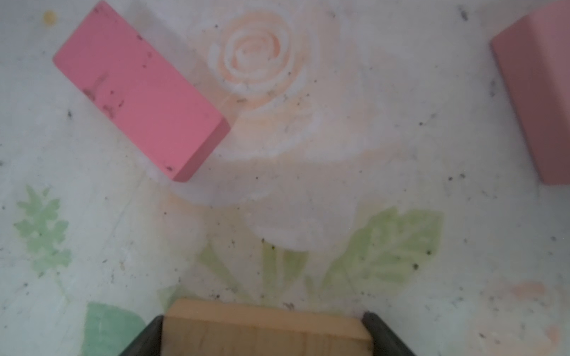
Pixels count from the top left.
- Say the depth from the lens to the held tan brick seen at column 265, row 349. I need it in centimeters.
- 7.8 cm
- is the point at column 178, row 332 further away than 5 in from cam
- no
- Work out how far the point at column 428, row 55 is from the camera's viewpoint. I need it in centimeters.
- 10.5 cm
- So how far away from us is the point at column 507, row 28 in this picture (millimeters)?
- 108 mm
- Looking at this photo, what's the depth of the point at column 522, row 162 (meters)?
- 0.106 m
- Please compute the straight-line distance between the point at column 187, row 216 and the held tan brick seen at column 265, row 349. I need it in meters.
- 0.055 m
